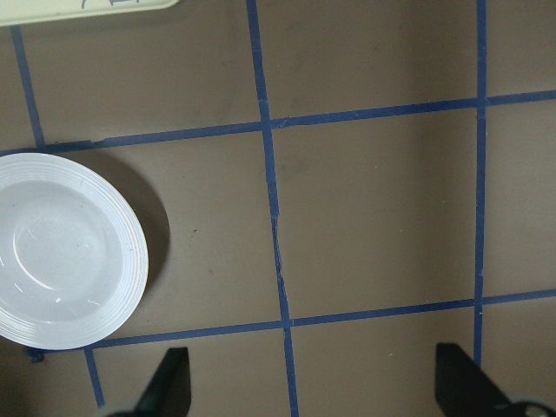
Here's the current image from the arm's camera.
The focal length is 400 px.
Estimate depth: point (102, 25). ~16.1 in
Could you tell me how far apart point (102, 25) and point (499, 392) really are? ~17.8 in
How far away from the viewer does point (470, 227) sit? ~18.6 in
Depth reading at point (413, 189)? ~18.1 in
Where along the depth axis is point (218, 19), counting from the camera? ~16.2 in
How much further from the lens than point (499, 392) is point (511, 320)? ~15.3 in
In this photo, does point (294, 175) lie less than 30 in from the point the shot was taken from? yes
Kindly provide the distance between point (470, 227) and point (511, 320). ~5.5 in
